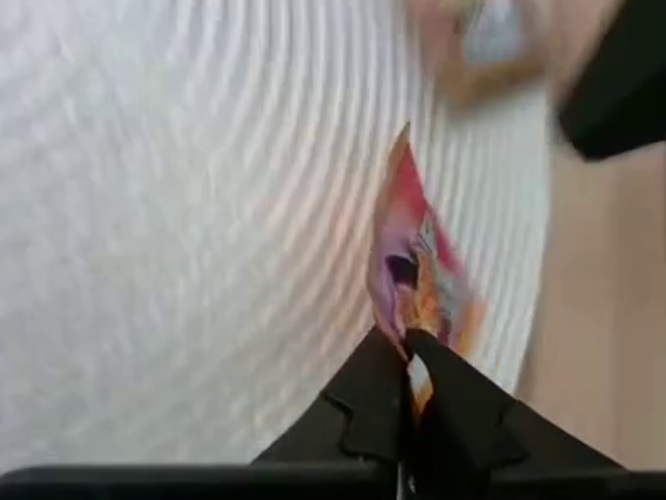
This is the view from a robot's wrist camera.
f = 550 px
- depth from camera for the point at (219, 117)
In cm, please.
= 12.3
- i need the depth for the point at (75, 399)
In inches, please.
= 4.0
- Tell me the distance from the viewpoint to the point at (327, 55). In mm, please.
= 140
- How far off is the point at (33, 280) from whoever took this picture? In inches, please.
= 3.9
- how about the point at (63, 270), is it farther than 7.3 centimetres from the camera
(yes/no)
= Yes
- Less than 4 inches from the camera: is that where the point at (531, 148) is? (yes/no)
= No
